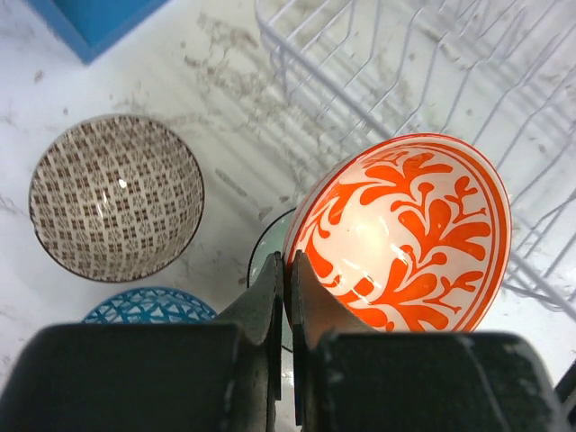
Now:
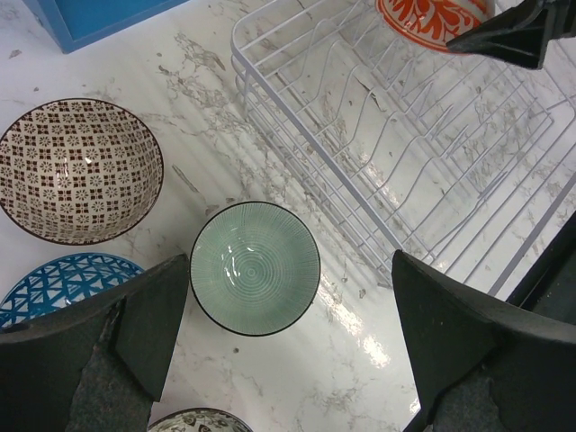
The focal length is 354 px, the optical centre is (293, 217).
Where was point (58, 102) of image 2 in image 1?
[82, 125]
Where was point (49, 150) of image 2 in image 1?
[85, 178]
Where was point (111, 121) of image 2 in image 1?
[140, 135]
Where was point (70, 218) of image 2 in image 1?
[119, 246]
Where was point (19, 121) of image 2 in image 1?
[46, 154]
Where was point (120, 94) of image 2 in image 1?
[148, 98]
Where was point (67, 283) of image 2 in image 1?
[127, 316]
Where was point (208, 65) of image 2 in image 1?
[238, 45]
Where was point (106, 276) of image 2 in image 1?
[164, 304]
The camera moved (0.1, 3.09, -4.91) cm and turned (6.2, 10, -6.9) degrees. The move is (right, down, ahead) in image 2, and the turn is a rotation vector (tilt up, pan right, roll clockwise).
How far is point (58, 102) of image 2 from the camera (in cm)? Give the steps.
In image 1: (82, 125)
Lens distortion: small
With the camera's turn undone = (82, 125) rotated by (-6.2, -10, 6.9) degrees = (8, 125)
Disparity in x = 8 − 58 = -50 px
Pixels from centre = 8 − 293 = -285 px
Depth = (focal length × move right − pixels from centre × move ahead) ÷ disparity = (354 × 0.1 − (-285) × (-4.91)) ÷ (-50) = (35.4 − 1399.35) ÷ (-50) = -1363.95 ÷ (-50) = 27.3 cm
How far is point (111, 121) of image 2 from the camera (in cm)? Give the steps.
In image 1: (140, 135)
Lens distortion: small
With the camera's turn undone = (140, 135) rotated by (-6.2, -10, 6.9) degrees = (75, 146)
Disparity in x = 75 − 111 = -36 px
Pixels from centre = 75 − 293 = -218 px
Depth = (focal length × move right − pixels from centre × move ahead) ÷ disparity = (354 × 0.1 − (-218) × (-4.91)) ÷ (-36) = (35.4 − 1070.38) ÷ (-36) = -1034.98 ÷ (-36) = 28.7 cm
